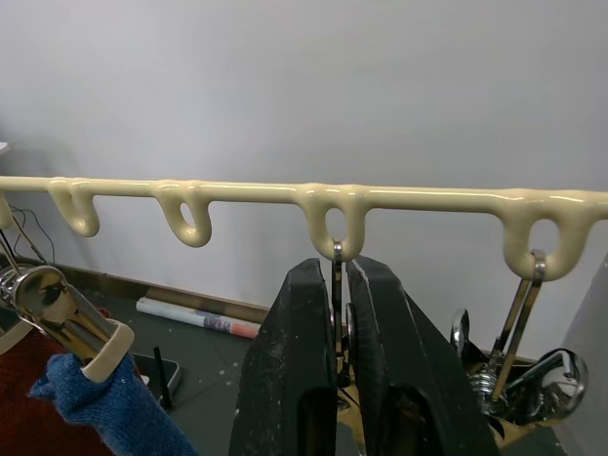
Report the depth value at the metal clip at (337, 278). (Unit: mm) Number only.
100
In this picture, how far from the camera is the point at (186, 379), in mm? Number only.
960
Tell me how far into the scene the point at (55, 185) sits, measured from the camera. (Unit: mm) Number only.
120
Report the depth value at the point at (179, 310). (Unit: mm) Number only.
1102
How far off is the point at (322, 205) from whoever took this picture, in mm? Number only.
101
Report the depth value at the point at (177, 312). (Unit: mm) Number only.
1099
